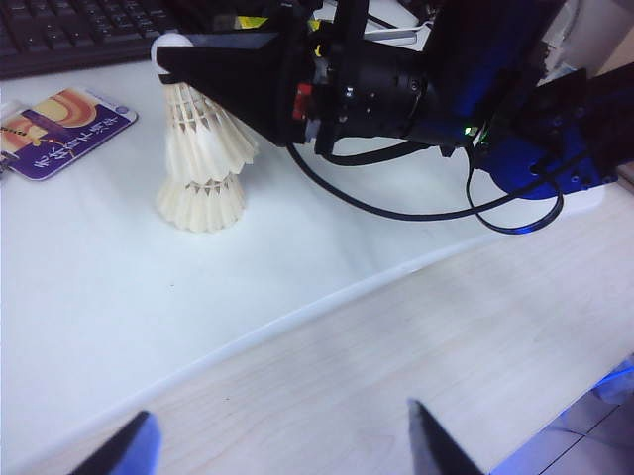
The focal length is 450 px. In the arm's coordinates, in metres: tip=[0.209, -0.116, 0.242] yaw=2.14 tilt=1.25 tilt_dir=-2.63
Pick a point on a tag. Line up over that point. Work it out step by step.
Tag: at (50, 136)
Where the gripper would land: below the picture
Gap right in the picture ≈ -0.189 m
Gap up in the picture ≈ 0.266 m
Picture right, in the arm's axes = (cos(yaw), sin(yaw)) = (cos(2.14), sin(2.14)) = (-0.539, 0.842)
Picture up, in the arm's axes = (-sin(yaw), cos(yaw)) = (-0.842, -0.539)
Move = gap right × picture right + gap up × picture up = -0.189 × (-0.539, 0.842) + 0.266 × (-0.842, -0.539) = (-0.122, -0.303) m
Goal = tip + move = (0.209, -0.116) + (-0.122, -0.303) = (0.087, -0.419) m
Distance to move = √((-0.122)² + (-0.303)²) = 0.327 m
Lined up before moving (within 0.02 m)? 0.327 ≥ 0.02, so no
